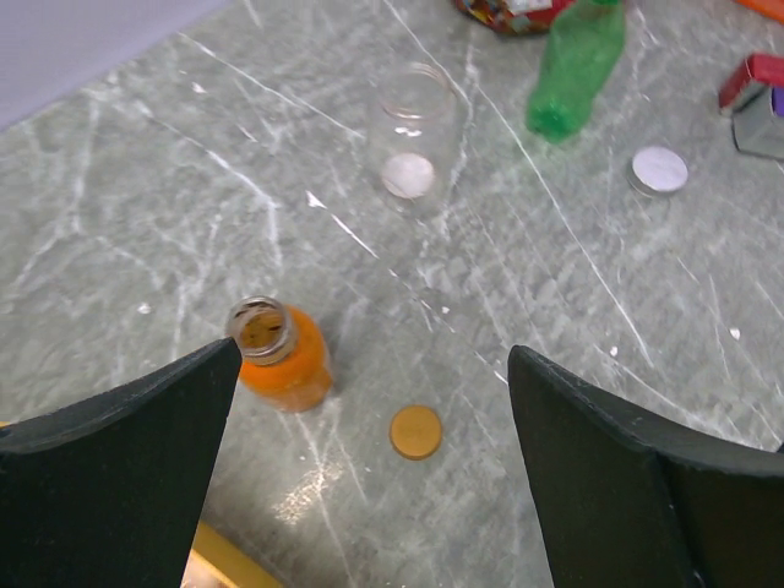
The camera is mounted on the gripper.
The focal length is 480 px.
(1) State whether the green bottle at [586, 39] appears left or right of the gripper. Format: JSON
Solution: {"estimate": "right"}
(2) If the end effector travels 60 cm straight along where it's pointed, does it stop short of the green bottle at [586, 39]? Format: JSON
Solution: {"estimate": false}
